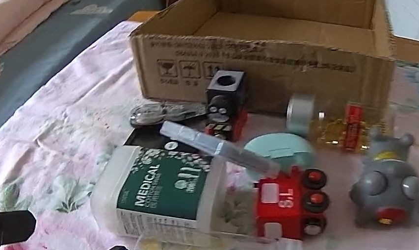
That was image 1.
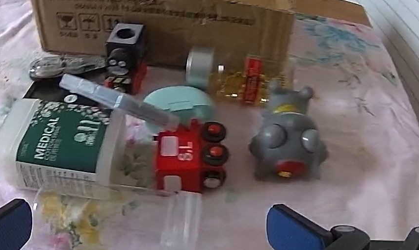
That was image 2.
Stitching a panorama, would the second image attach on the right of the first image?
yes

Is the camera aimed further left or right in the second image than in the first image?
right

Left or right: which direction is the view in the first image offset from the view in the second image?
left

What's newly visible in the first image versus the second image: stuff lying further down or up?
up

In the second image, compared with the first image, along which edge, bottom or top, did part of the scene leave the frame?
top

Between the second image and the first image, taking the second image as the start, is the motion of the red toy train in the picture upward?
no

